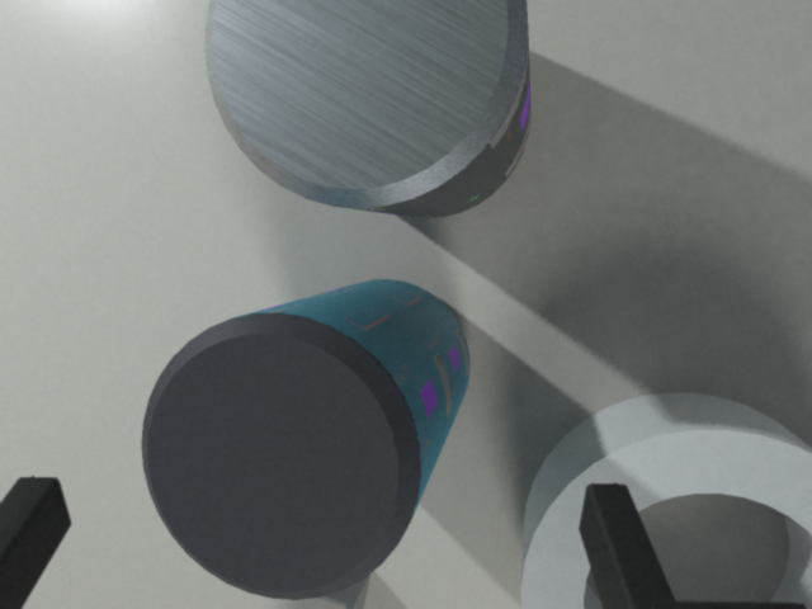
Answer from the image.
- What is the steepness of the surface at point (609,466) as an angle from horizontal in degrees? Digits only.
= 0
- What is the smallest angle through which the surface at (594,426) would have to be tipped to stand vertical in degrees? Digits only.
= 0
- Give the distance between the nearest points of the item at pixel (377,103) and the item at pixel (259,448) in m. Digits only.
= 0.024
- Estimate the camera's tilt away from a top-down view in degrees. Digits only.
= 12
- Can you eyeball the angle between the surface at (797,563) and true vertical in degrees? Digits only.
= 0
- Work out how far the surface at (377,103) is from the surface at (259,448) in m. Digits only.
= 0.079
